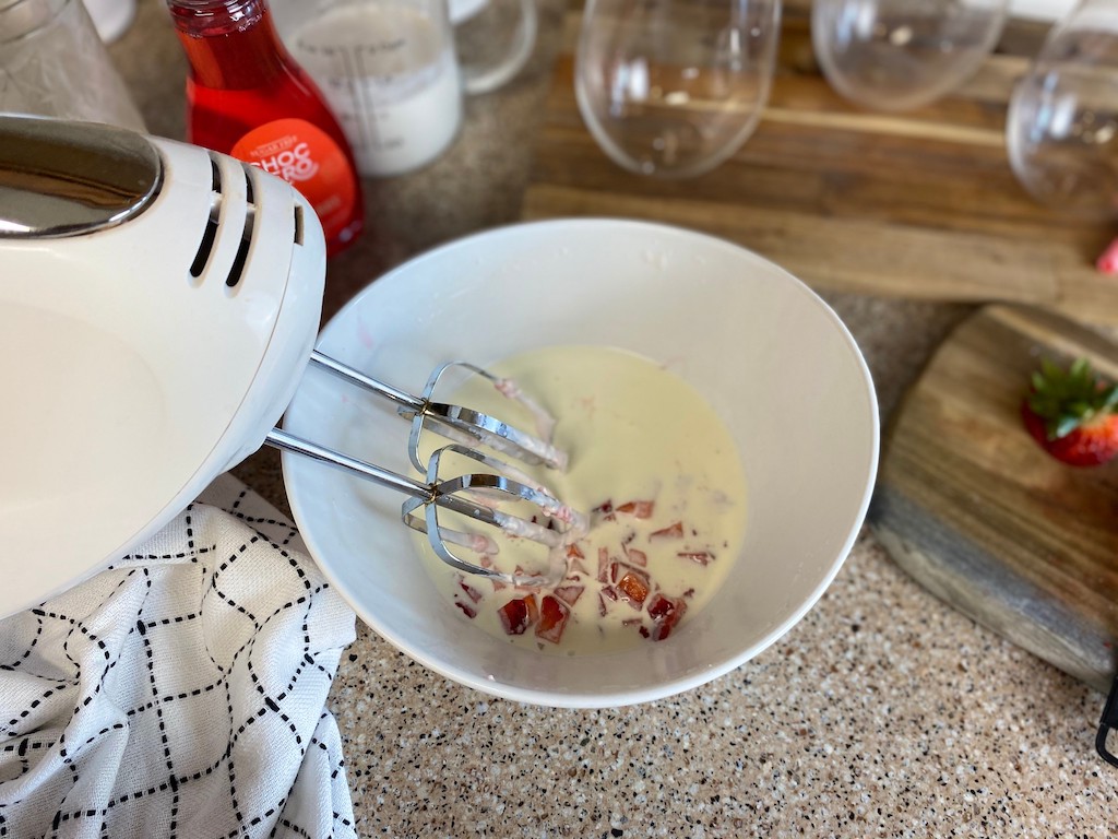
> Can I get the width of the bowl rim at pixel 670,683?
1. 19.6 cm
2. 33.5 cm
1.
